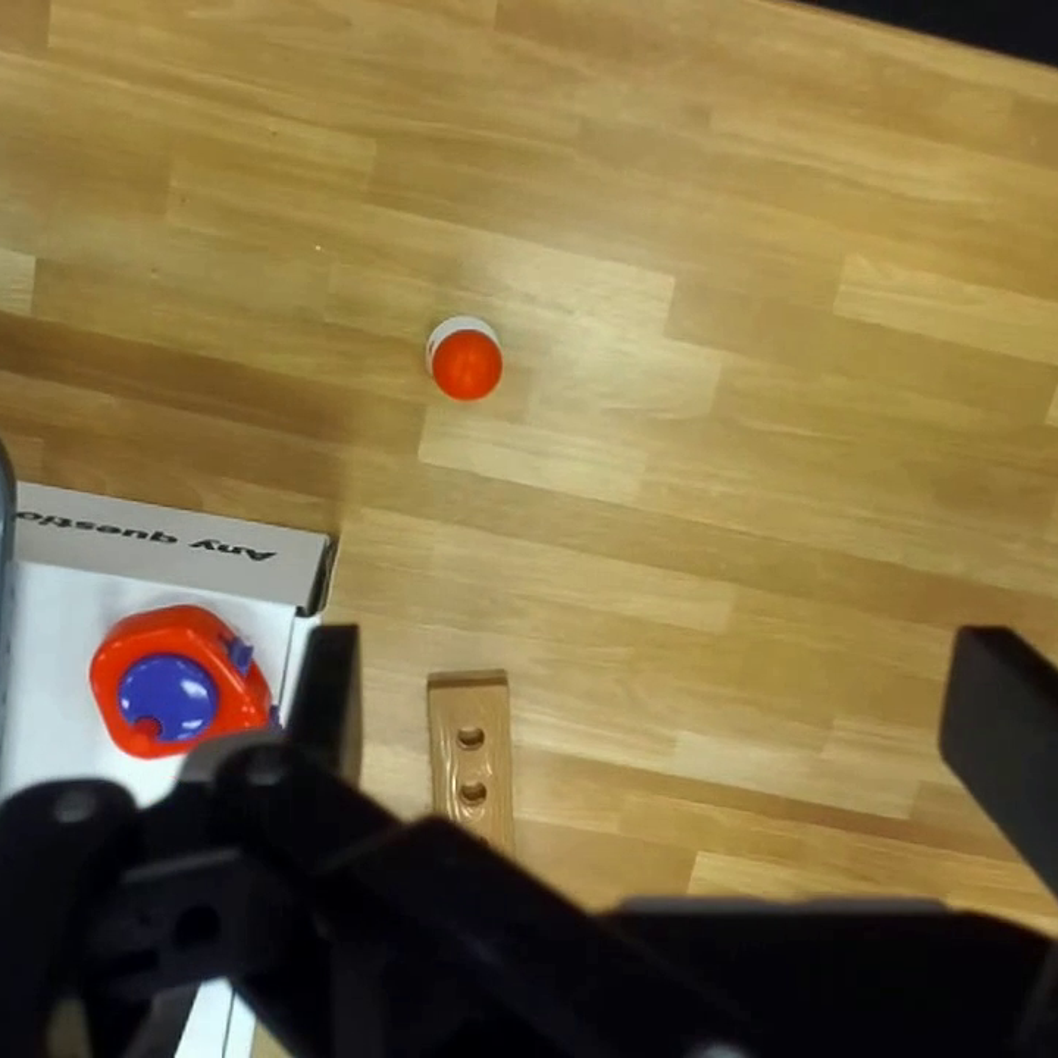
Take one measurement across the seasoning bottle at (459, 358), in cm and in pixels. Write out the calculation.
Physical size ≈ 3.1 cm
Opposite edges: (426, 358), (503, 358)
Size in the image = 503 − 426 = 77 px
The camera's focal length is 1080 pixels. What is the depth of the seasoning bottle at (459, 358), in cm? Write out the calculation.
Distance from the camera = focal length × physical size / size in the image = 1080 × 3.1 / 77 = 43.5 cm
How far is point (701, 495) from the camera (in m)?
0.517
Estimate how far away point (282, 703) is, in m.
0.426
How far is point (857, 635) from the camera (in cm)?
53.9
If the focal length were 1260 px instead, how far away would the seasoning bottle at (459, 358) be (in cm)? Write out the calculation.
Distance from the camera = focal length × physical size / size in the image = 1260 × 3.1 / 77 = 50.7 cm
